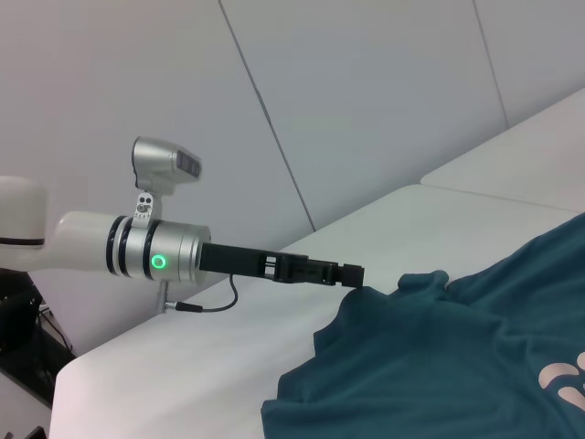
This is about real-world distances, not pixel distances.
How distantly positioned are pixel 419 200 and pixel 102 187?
17.75 inches

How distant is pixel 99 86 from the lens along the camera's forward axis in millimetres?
747

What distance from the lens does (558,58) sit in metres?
0.970

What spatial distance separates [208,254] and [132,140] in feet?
1.203

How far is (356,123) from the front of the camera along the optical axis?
88.1 cm

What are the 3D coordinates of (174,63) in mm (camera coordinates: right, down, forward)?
(-171, -219, 772)

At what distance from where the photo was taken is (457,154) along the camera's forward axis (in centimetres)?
94.8

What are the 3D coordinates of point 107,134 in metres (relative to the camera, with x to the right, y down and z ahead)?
(-0.261, -0.119, 0.765)

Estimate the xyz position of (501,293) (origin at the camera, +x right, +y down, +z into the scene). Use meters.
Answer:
(0.174, 0.061, 0.476)

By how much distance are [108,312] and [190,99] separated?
332 millimetres

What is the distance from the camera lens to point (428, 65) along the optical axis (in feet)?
2.939

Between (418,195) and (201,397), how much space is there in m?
0.448

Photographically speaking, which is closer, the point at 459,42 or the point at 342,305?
the point at 342,305

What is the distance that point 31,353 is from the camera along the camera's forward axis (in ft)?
5.251

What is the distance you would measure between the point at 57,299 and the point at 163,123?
0.949 ft

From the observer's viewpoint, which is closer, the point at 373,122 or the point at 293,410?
the point at 293,410

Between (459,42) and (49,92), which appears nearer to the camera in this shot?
(49,92)

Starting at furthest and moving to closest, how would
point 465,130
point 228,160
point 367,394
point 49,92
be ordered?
point 465,130 → point 228,160 → point 49,92 → point 367,394

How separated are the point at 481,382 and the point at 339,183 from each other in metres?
0.540

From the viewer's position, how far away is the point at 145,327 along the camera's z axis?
2.570 feet

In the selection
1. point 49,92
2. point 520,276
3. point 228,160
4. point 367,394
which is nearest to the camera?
point 367,394

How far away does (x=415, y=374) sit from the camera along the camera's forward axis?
428 millimetres

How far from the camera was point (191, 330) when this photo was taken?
2.342 feet
